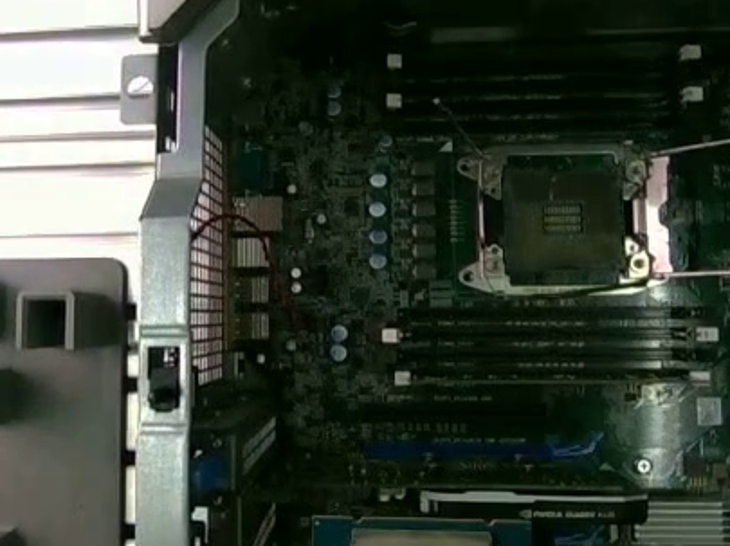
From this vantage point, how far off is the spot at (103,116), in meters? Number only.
0.380

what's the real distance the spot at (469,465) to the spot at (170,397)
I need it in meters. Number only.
0.179

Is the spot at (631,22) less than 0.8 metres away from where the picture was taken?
yes

